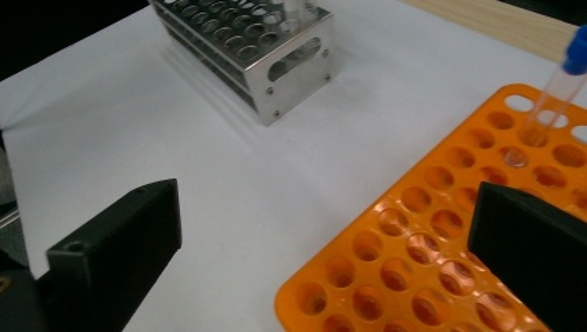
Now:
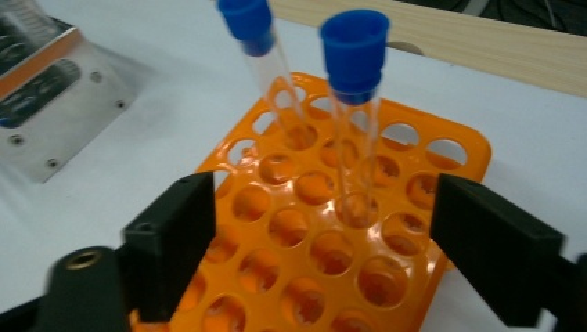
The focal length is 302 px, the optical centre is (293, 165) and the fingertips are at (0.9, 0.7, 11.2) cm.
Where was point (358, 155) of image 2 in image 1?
out of view
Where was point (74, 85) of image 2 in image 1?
[311, 56]
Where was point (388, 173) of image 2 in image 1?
out of view
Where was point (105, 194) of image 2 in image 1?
[320, 145]
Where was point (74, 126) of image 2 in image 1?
[298, 88]
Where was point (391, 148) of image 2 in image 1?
out of view
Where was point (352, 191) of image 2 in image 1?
out of view
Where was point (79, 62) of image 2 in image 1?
[322, 40]
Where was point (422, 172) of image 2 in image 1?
out of view
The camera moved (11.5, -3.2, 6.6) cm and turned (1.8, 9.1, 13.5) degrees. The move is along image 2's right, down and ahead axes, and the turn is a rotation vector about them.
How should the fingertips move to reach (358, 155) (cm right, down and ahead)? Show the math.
In image 1: out of view, so can't triangulate
Depth by eye: about 10.8 cm
Right of the camera = (x - centre x) * depth / focal length = (358 - 293) * 10.8 / 302 = 2.3 cm
Down from the camera = (y - centre y) * depth / focal length = (155 - 165) * 10.8 / 302 = -0.4 cm
From the fingertips = (right, down, depth) - fingertips = (2.3, -0.4, 10.8) - (0.9, 0.7, 11.2) = (1.4, -1.1, -0.4) cm
Between the fingers? maybe
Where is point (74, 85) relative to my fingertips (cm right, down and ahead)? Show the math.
In image 1: (311, 56)
Lens distortion: small
Corrected for the turn = (311, 56) rotated by (-1.8, -9.1, -13.5) degrees = (239, 70)
Parallax in x = 239 - 74 = 165 px
Pixels from centre = 239 - 293 = -54 px
Depth = (focal length * move right - pixels from centre * move ahead) / parallax = (302 * 11.5 - (-54) * 6.6) / 165 = (3473 - (-356.4)) / 165 = 3829.4 / 165 = 23.2 cm
Right of the camera: about -17.0 cm
Down from the camera: about -6.3 cm
From the fingertips = (right, down, depth) - fingertips = (-17.0, -6.3, 23.2) - (0.9, 0.7, 11.2) = (-17.9, -7.0, 12.0) cm
Between the fingers? no
